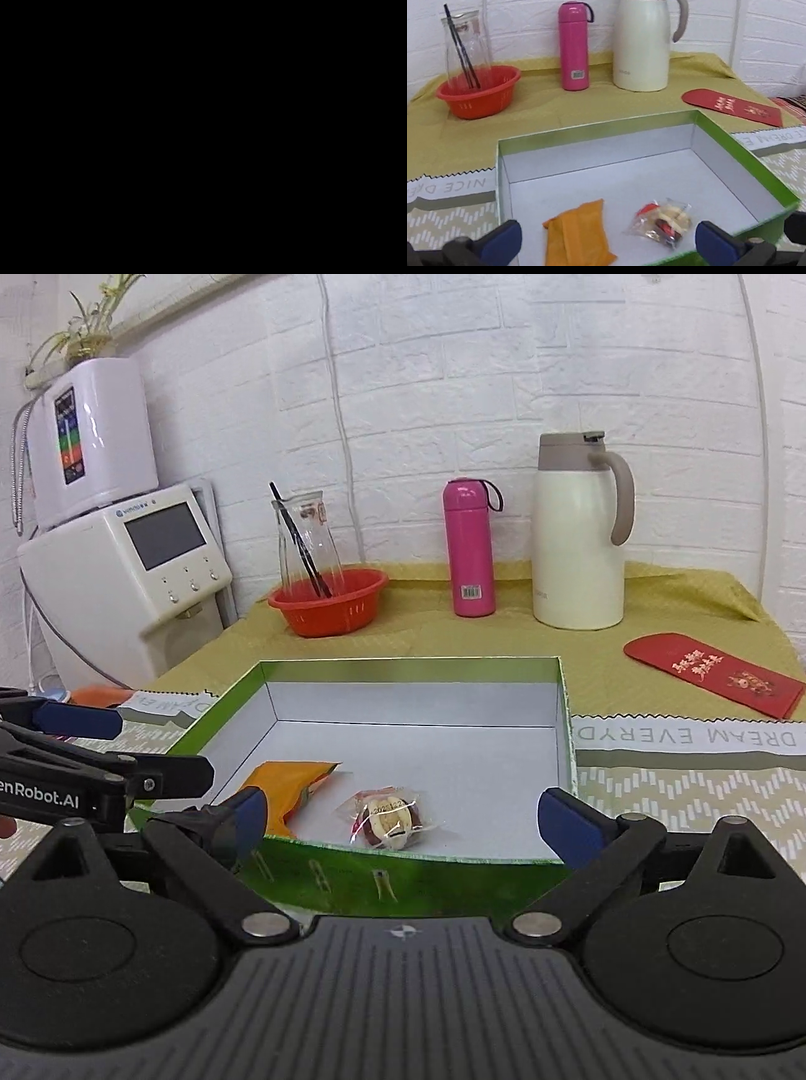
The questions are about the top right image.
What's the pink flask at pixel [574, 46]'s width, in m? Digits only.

0.063

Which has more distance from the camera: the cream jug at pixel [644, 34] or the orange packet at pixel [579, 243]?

cream jug

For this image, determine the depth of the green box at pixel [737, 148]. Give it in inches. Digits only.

13.1

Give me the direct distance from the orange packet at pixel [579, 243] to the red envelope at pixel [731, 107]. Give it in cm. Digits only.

45.7

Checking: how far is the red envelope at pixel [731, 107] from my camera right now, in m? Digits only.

0.569

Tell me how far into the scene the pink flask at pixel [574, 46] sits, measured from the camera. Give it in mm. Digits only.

584

